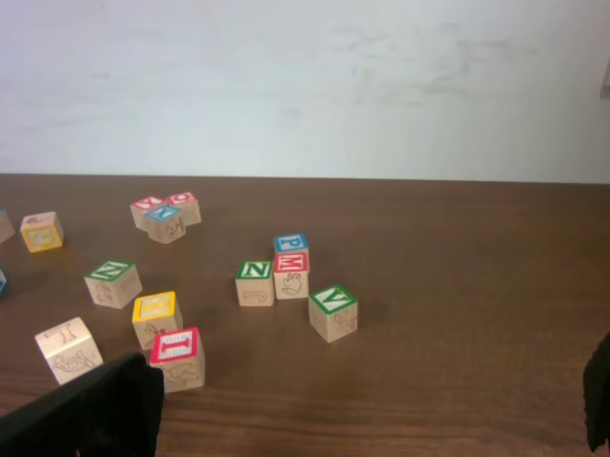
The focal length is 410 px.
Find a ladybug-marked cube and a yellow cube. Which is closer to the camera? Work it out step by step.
Ladybug-marked cube: at (332, 304), depth: about 33.0 cm
Yellow cube: at (41, 229), depth: about 44.0 cm
Depths: 33.0 < 44.0
Closer to the camera: ladybug-marked cube
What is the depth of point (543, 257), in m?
0.45
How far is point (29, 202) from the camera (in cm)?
55.0
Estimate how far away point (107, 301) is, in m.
0.37
